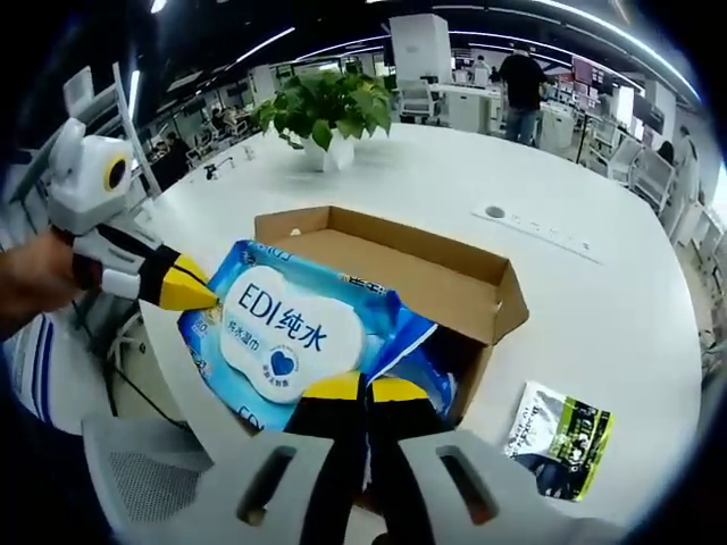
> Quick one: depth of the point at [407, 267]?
30.0 cm
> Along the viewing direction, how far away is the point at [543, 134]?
181.1 cm
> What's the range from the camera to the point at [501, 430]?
17.4 cm
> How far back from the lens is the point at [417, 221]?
42.3 cm
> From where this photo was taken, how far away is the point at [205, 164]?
119.5 cm
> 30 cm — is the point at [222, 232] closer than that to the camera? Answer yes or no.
No
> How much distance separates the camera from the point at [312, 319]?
13.3 cm
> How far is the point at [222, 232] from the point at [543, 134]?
306.6 cm
